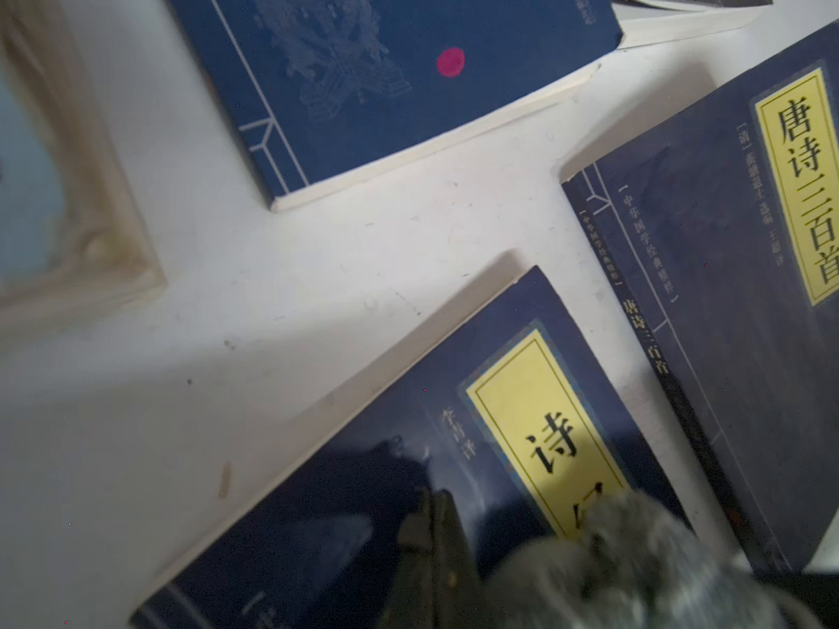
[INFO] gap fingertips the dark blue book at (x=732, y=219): 16.6 cm
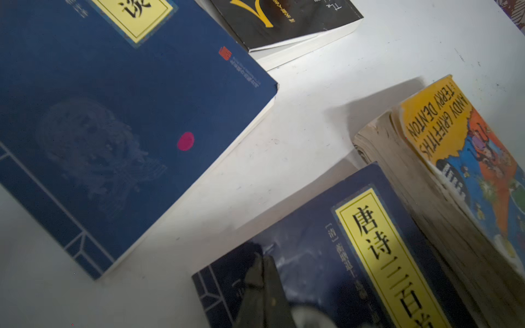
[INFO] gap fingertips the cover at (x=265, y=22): 15.2 cm
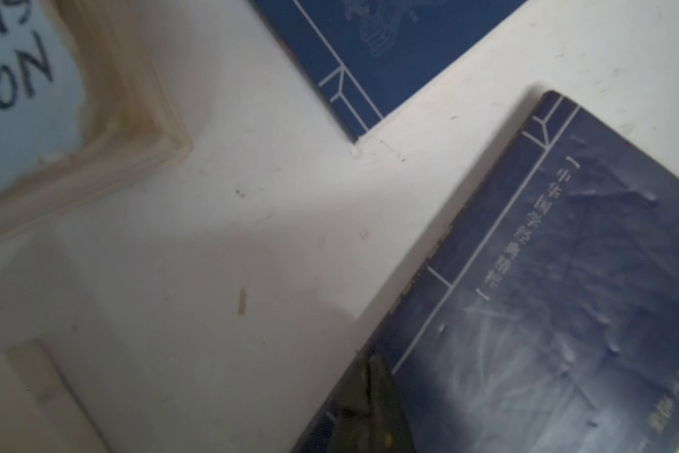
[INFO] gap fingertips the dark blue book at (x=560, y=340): 5.8 cm
